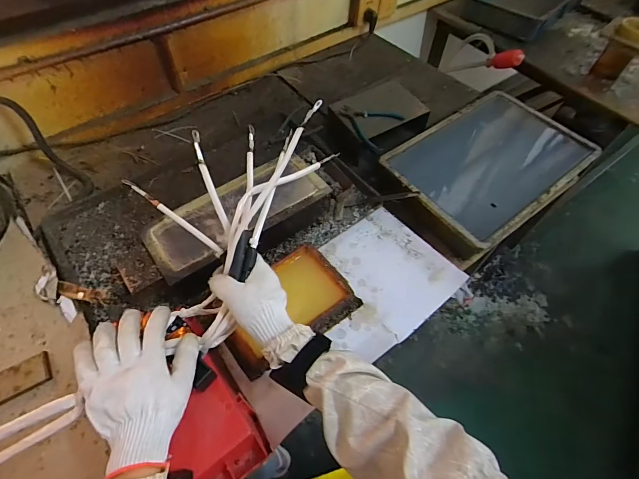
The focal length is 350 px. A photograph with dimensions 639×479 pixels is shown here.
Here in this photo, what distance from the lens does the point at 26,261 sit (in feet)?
2.19

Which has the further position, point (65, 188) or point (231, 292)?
point (65, 188)

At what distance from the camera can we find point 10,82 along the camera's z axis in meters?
0.75

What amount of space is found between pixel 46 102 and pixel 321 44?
79.6 centimetres

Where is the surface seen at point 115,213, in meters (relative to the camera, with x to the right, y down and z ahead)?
(-0.443, -0.057, 0.764)

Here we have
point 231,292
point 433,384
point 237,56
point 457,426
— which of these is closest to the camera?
point 457,426

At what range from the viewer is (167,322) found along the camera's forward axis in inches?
17.65

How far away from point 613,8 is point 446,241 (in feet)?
4.72

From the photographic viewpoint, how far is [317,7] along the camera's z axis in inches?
42.23

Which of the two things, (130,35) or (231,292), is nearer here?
(231,292)

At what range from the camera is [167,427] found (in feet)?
1.20

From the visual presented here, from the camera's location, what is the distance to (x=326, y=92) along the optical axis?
1.04 meters

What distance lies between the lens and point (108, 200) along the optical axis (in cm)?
78.3

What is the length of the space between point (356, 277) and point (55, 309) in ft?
1.83

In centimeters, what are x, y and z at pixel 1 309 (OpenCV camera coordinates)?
(-59.4, 13.2, 65.6)

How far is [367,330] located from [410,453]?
12.38 inches

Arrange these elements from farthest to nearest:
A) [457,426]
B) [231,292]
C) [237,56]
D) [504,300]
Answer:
[504,300] > [237,56] > [231,292] > [457,426]

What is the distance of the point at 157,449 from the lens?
0.35 meters

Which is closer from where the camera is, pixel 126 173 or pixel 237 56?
pixel 126 173

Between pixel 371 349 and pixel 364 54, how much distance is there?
3.258 feet

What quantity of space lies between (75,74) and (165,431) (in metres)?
0.83

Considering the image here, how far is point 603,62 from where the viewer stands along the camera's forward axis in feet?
3.66

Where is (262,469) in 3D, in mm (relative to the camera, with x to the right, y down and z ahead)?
(-150, 608, 927)
